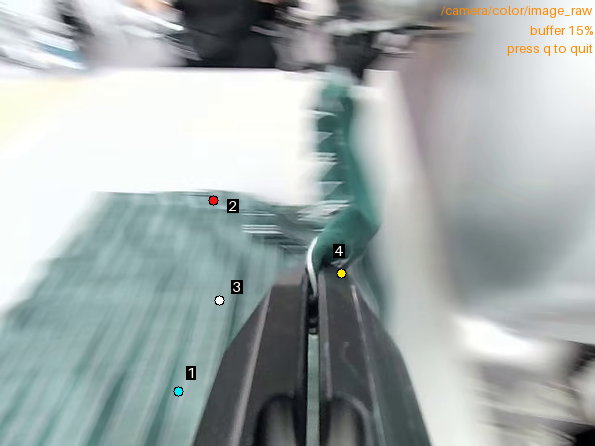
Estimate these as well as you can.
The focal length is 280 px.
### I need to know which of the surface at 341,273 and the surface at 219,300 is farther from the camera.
the surface at 219,300

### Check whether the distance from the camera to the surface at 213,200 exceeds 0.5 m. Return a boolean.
false

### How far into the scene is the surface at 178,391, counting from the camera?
around 0.167 m

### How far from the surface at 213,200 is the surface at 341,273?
around 0.252 m

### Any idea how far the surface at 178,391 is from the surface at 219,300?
around 0.062 m

